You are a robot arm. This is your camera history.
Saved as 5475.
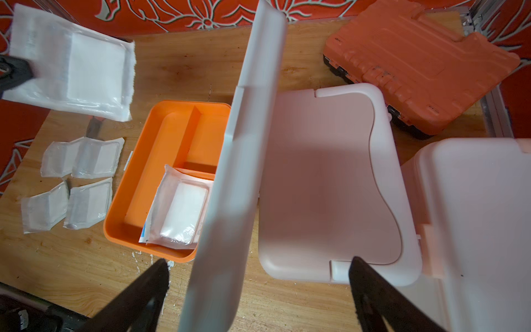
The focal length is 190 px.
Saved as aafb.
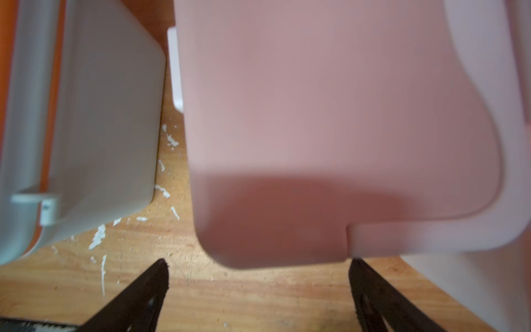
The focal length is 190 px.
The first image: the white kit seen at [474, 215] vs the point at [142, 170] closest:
The white kit seen at [474, 215]
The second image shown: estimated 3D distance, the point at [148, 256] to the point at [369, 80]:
30 cm
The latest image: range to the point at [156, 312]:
8 cm
